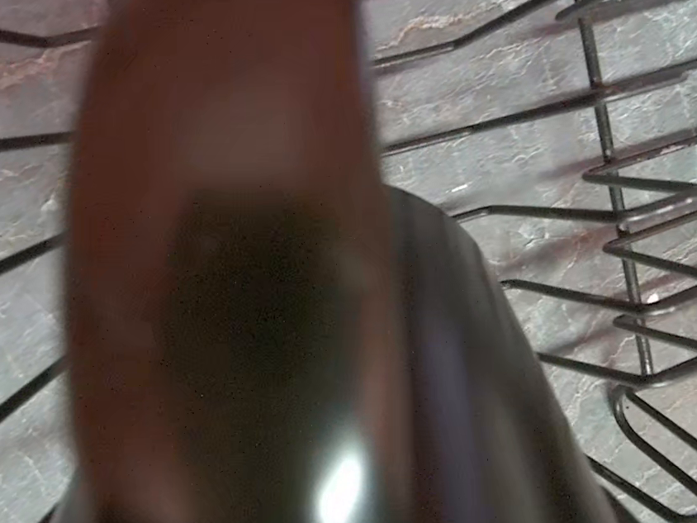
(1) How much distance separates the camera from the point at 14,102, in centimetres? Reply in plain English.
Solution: The camera is separated from the point at 14,102 by 17.1 cm.
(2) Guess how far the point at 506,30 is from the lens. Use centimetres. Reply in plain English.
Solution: The camera sees the point at 506,30 at a depth of 20.3 cm.
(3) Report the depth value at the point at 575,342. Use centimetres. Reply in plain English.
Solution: The camera sees the point at 575,342 at a depth of 23.0 cm.
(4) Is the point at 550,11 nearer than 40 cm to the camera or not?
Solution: Yes
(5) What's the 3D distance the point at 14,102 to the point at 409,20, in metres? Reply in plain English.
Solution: Taking depth into account, the point at 14,102 and the point at 409,20 are 0.135 m apart.
